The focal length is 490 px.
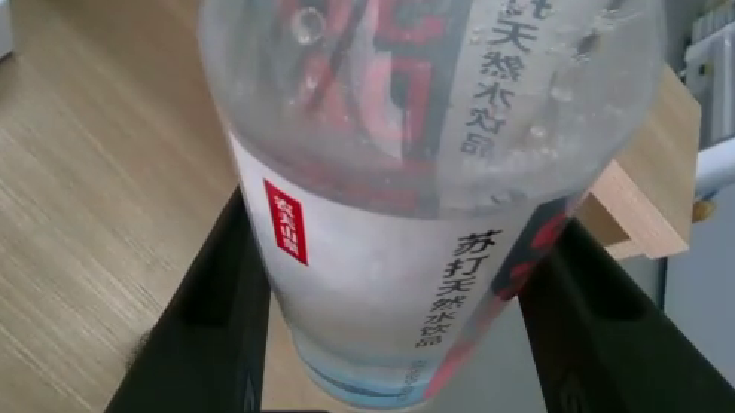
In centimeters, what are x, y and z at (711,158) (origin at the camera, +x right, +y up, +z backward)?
(159.7, 22.6, -232.3)

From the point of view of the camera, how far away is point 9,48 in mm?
354

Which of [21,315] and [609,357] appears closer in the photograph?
[609,357]

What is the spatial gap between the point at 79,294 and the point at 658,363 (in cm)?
37.2

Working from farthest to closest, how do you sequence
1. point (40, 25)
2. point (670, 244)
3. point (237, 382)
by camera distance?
point (40, 25), point (670, 244), point (237, 382)

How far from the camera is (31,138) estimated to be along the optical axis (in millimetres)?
356

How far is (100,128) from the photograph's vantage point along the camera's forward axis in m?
0.386

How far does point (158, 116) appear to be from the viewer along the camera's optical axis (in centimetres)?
41.7

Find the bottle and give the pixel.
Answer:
[427, 161]

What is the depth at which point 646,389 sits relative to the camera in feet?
0.236

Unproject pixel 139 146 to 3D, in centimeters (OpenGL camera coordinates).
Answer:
(-19.5, 5.1, -39.9)

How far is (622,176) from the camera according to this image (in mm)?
294

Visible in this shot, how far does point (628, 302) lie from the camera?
0.086 m

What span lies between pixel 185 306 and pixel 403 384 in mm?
53

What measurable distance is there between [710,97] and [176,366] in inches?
127.31

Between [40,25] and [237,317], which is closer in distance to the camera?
[237,317]

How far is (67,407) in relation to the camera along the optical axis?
0.320 meters

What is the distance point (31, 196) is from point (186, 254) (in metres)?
0.120
